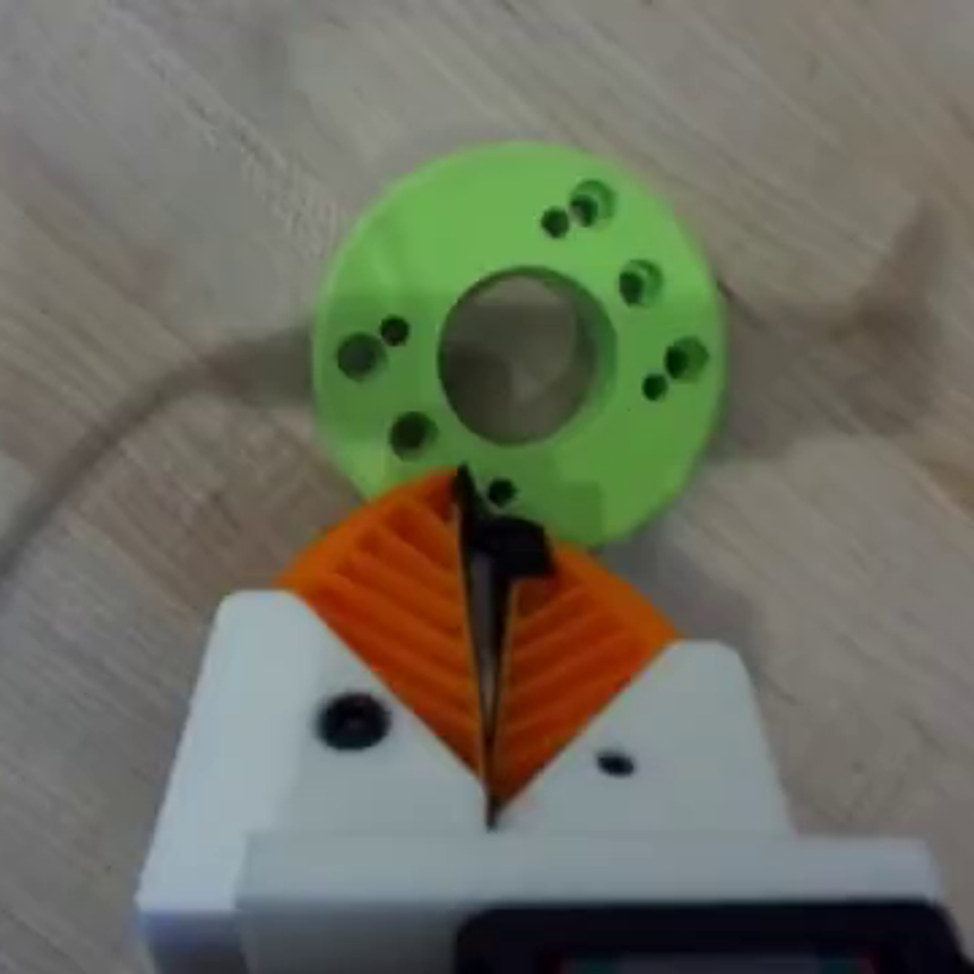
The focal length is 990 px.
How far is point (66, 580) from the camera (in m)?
0.22
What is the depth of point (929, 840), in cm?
24.4
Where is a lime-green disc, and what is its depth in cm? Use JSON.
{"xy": [401, 271], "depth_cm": 20.7}
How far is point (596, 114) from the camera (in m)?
0.22
